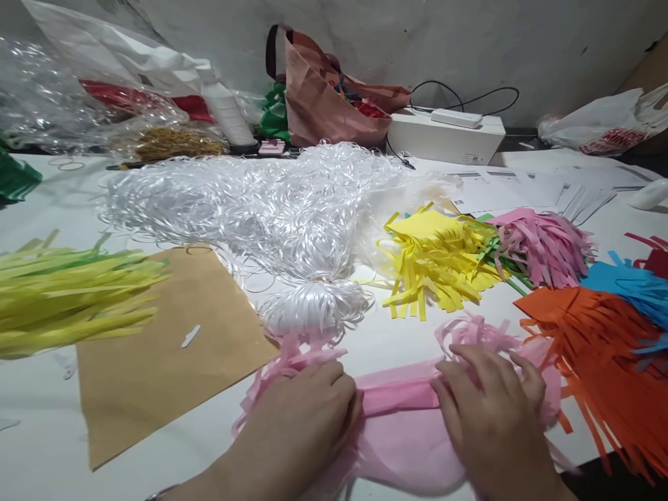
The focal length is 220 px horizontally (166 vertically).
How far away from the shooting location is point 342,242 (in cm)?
36.1

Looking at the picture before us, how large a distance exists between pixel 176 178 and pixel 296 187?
0.203m

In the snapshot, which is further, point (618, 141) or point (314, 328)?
point (618, 141)

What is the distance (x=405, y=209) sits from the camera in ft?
1.466

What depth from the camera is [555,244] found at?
0.291m

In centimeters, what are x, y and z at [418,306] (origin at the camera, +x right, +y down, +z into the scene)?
(12.2, 10.8, 30.3)

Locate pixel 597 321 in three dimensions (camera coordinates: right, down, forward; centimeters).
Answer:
(35.9, 13.3, 22.2)

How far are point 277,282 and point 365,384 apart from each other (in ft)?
0.714

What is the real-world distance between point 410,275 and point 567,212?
472mm

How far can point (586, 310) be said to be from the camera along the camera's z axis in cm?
23.2

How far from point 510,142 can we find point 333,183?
0.891m

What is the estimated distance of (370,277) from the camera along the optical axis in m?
0.355

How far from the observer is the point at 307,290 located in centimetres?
30.3

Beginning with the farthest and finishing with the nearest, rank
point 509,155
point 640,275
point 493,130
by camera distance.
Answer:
1. point 509,155
2. point 493,130
3. point 640,275

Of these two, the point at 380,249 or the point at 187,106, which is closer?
the point at 380,249

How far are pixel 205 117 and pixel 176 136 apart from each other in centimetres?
9.9

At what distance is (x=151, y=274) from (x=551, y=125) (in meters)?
1.378

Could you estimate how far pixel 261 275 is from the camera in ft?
1.272

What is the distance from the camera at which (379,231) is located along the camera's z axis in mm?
393

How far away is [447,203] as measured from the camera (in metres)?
0.476

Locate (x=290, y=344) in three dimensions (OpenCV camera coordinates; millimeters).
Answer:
(-43, 134, 261)

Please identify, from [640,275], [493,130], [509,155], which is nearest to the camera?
[640,275]

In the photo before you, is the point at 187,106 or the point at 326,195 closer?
the point at 326,195
